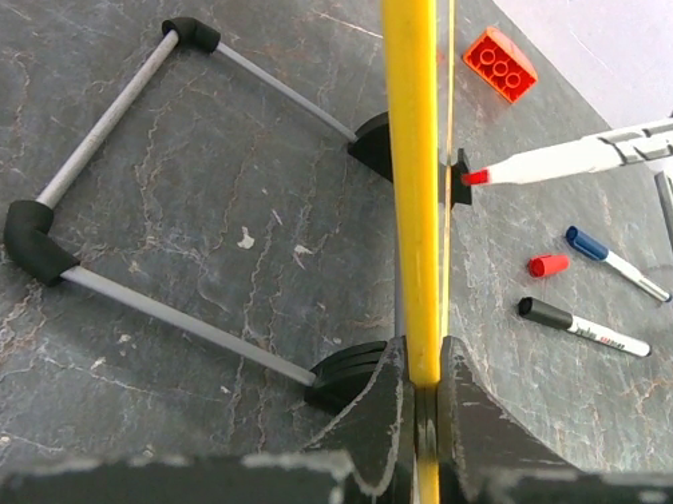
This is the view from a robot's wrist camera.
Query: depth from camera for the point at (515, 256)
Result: 0.355 meters
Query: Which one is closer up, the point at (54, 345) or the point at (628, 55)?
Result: the point at (54, 345)
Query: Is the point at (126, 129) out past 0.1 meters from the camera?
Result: yes
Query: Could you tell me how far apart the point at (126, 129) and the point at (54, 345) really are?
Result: 0.092 meters
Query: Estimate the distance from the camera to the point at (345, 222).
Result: 0.272 meters
